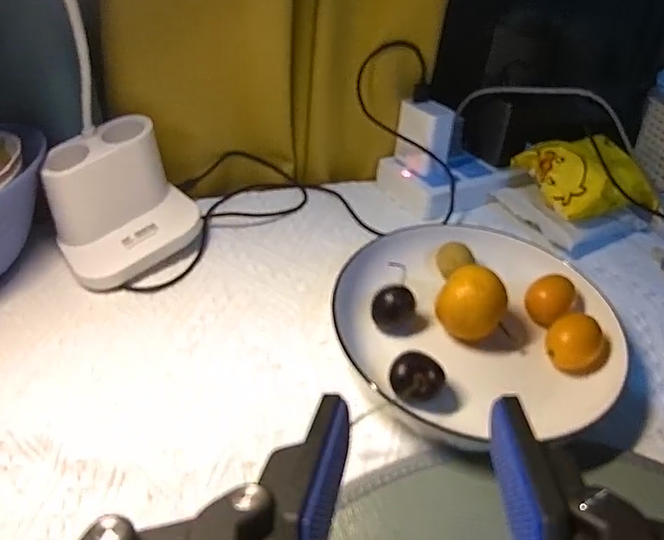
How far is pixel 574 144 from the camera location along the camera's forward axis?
39.5 centimetres

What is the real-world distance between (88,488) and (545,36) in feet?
1.93

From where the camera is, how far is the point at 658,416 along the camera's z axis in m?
0.23

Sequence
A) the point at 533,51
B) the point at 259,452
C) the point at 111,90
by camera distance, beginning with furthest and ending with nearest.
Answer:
1. the point at 533,51
2. the point at 111,90
3. the point at 259,452

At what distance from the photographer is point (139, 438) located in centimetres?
21.3

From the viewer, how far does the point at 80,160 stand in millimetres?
297

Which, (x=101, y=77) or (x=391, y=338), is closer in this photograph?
(x=391, y=338)

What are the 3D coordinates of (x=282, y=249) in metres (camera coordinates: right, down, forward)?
(-0.037, -0.015, 0.345)

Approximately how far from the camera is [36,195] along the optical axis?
0.986ft

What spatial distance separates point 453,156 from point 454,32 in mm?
127

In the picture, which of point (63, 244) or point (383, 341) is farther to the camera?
point (63, 244)

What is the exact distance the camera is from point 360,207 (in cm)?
39.7

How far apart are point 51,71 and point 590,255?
44.3 centimetres

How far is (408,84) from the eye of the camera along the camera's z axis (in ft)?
1.22

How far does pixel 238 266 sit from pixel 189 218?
0.165 feet

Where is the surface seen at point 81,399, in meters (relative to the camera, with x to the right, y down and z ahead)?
(-0.139, 0.066, 0.226)

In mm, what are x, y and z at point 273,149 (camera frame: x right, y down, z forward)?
(-52, -102, 398)

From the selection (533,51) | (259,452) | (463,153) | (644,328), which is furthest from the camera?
(533,51)

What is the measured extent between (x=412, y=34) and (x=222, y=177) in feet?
0.64

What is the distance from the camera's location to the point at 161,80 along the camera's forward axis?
320 mm

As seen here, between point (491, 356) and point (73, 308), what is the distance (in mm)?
265

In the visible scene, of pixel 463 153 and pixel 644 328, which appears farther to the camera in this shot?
pixel 463 153

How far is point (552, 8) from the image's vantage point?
44.3 cm
